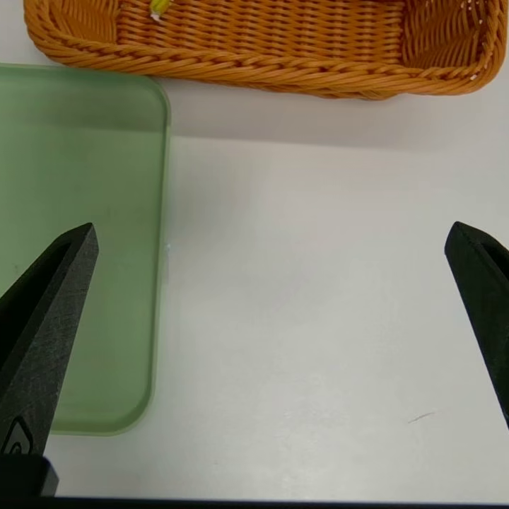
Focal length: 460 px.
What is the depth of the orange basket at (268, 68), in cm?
28.7
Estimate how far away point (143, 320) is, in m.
0.34
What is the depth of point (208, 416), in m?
0.34
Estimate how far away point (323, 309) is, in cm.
34.9
